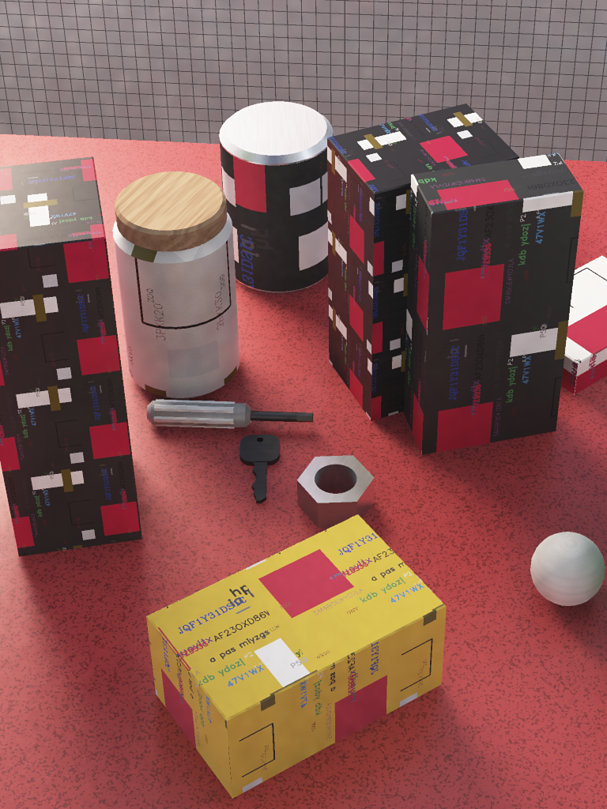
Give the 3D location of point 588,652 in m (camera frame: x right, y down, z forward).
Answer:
(0.151, 0.131, 0.845)

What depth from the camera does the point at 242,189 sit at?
103.3cm

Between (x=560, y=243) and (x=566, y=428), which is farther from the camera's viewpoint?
(x=566, y=428)

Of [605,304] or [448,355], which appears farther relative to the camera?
[605,304]

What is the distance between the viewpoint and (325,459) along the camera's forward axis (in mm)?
931

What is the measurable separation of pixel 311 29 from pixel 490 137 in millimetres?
508

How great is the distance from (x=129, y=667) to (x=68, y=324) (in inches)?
7.28

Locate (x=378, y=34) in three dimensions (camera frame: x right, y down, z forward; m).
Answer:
(0.064, -0.319, 1.378)

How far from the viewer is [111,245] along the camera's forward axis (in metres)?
1.130

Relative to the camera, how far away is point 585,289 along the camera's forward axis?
3.409 feet

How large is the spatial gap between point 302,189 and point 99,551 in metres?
0.278

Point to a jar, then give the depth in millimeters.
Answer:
(177,284), 938 millimeters

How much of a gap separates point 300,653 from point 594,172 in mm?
558

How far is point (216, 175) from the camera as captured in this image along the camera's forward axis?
119.5 centimetres

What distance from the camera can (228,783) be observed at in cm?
77.6

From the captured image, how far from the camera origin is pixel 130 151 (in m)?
1.223

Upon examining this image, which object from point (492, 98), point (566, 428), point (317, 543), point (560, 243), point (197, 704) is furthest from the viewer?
point (492, 98)

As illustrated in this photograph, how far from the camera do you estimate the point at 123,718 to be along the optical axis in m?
0.818

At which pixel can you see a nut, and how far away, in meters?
[333,479], 0.935 meters
